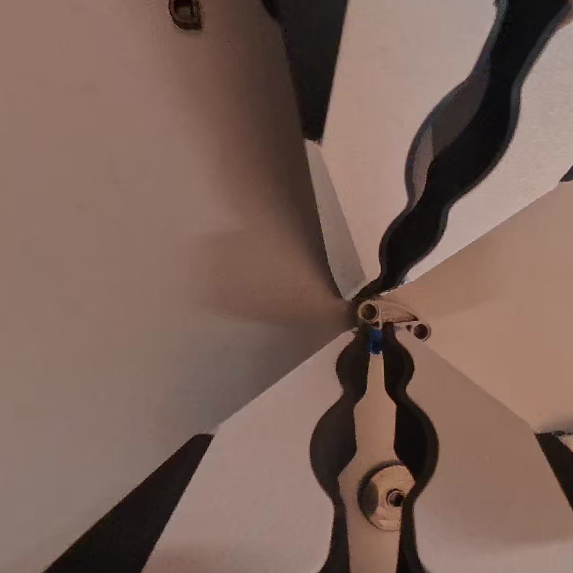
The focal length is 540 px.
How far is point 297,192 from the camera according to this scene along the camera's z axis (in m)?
0.173

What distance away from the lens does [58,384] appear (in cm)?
16.7

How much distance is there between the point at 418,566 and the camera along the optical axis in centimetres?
6.4

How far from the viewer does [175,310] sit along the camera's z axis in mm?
170

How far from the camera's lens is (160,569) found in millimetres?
68

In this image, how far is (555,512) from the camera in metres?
0.069
